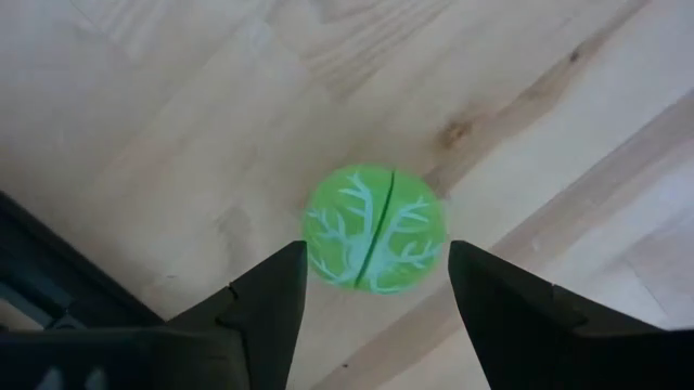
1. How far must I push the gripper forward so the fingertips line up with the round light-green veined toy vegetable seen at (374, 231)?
Ignoring sideways offset, the round light-green veined toy vegetable seen at (374, 231) is ahead of the fingertips along the approach axis by 1.5 cm.
